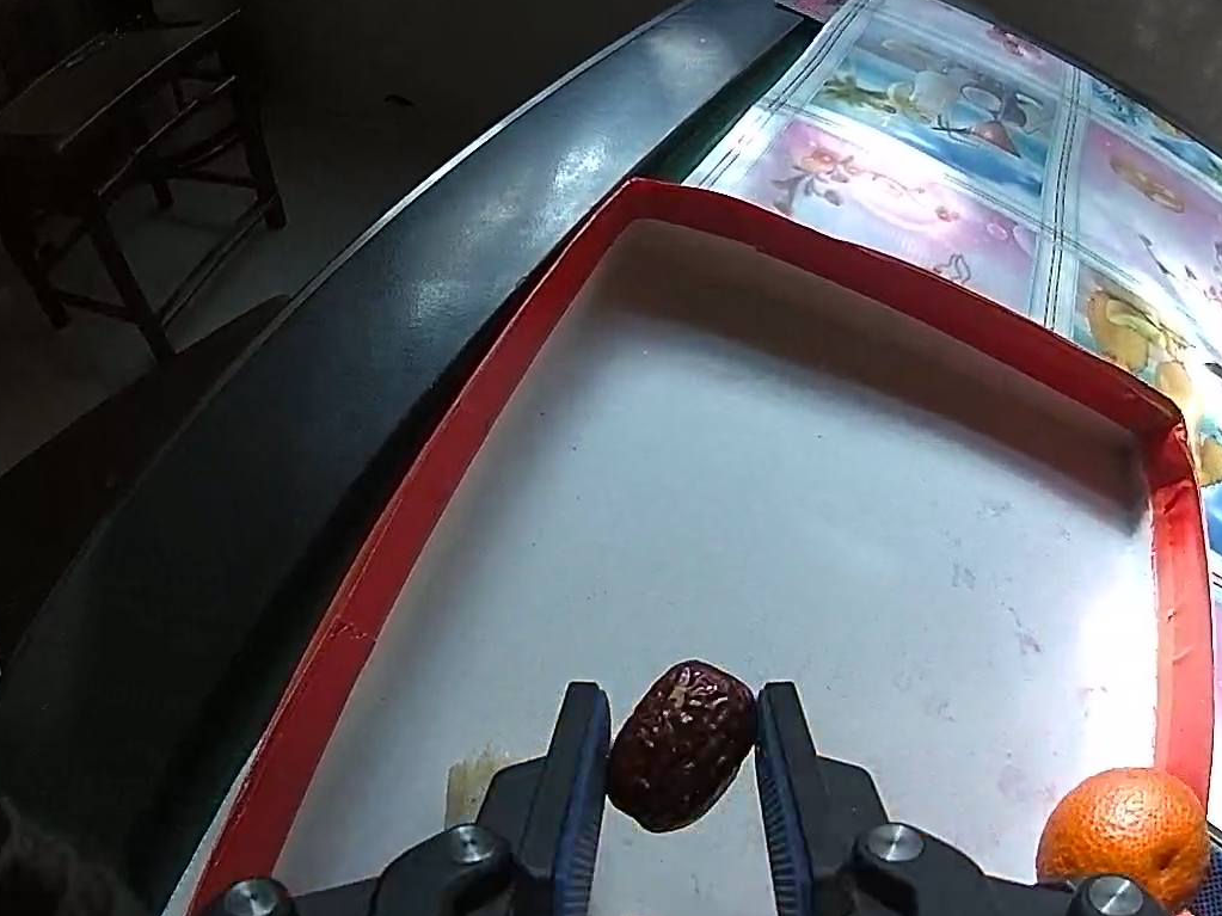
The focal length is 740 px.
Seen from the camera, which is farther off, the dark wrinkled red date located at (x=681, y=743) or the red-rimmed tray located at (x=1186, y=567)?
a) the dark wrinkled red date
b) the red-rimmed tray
b
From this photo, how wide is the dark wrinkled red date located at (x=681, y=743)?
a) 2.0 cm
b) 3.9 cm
a
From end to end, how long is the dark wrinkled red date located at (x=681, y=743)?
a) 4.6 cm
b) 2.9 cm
b
